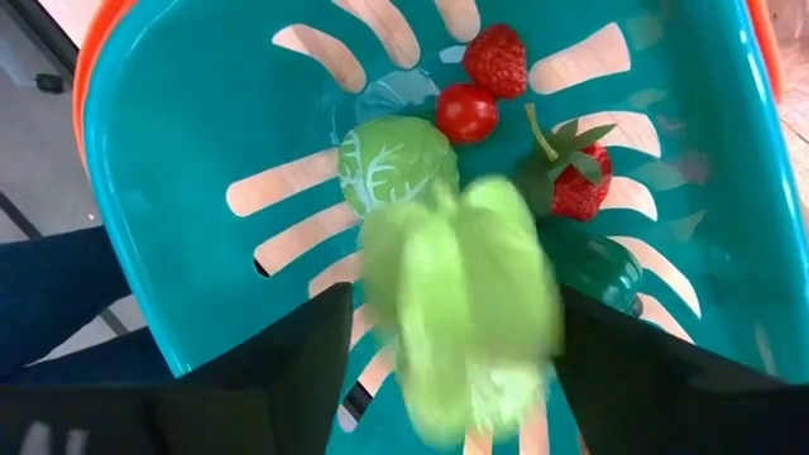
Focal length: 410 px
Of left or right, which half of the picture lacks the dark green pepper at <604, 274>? left
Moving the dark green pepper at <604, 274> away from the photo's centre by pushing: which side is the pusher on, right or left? left
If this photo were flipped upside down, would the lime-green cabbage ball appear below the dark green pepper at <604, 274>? yes
